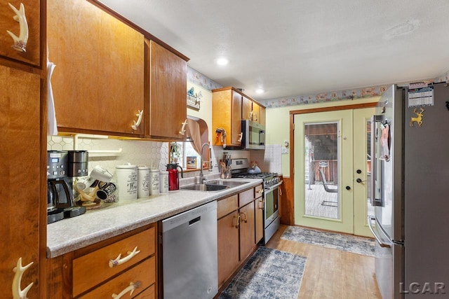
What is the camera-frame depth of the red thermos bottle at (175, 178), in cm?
200.0
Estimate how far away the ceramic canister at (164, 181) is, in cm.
186.3
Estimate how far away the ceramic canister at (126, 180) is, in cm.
156.6
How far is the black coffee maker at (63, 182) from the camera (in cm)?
116.5
